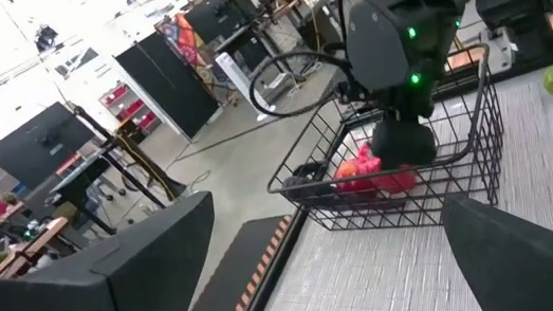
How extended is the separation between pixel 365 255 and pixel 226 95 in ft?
16.091

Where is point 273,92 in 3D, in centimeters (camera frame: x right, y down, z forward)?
(-3.0, -75.1, 408.8)

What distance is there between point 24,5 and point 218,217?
3666 millimetres

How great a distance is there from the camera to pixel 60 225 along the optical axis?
8.077 ft

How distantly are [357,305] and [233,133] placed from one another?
13.195ft

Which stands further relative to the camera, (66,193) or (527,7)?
(66,193)

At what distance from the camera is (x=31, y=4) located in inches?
166.72

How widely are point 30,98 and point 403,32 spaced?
5.192 metres

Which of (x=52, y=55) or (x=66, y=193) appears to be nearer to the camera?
(x=66, y=193)

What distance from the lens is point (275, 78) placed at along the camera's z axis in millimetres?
4257

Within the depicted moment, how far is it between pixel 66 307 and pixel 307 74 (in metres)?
4.173

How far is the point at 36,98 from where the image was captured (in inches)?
173.21

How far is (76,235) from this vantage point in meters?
2.784

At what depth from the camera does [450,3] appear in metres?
0.291

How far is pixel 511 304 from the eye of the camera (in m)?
0.075

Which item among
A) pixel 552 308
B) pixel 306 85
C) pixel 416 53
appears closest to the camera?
pixel 552 308

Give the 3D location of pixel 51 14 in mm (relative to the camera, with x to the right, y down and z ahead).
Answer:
(-2764, -1741, 4334)

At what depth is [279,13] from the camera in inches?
157.05

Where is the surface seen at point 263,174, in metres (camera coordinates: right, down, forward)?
(-0.101, 0.155, 2.934)

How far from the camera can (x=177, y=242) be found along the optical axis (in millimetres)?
83

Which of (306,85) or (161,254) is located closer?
(161,254)

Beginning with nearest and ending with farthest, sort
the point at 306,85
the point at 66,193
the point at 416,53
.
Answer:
the point at 416,53 < the point at 66,193 < the point at 306,85

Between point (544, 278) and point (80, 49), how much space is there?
532.8 centimetres
